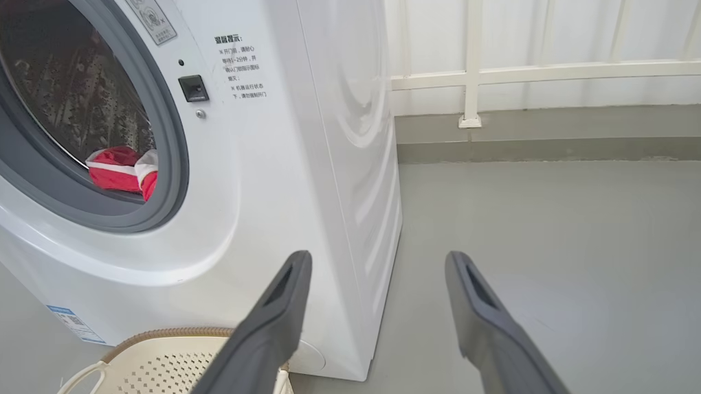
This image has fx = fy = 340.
**Question:** Tell me the distance from the viewpoint to point (372, 291). [millimeters] Use a full sentence.
**Answer:** The z-distance from the camera to point (372, 291) is 534 mm.

**Question:** What is the distance between point (594, 172) and point (522, 387), measured point to point? [millimeters] Use a full sentence.
**Answer:** The Euclidean distance from point (594, 172) to point (522, 387) measures 1124 mm.

**Question:** Given point (65, 337) and point (594, 172), return the one closer to the camera. Use a full sentence.
**Answer:** Comparing point (65, 337) with point (594, 172), the nearer to the camera is point (65, 337).

**Question:** Roughly how much farther back than point (253, 251) is point (510, 36)? [millimeters] Use a full sentence.
**Answer:** The additional distance from the camera to point (510, 36), beyond point (253, 251), is 711 mm.

